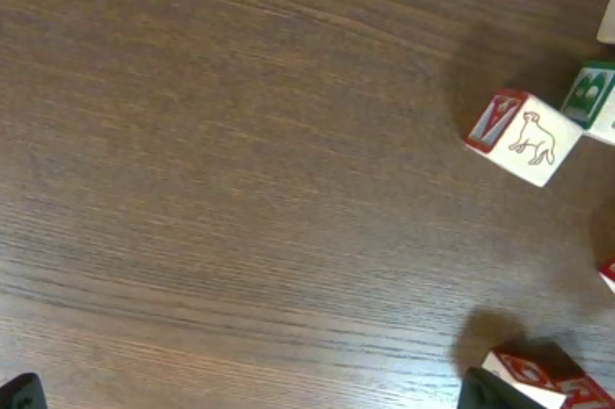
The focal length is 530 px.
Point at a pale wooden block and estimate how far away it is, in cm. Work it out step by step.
Position in the image: (522, 136)
Endpoints: (484, 110), (561, 160)
Size in the image = sqrt((561 - 484)^2 + (160 - 110)^2) = 92 px
Physical size: about 3.9 cm
Distance = focal length * physical size / size in the image = 530 * 3.9 / 92 = 22.5 cm
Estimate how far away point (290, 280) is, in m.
0.27
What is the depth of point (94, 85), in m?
0.24
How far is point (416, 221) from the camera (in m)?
0.27
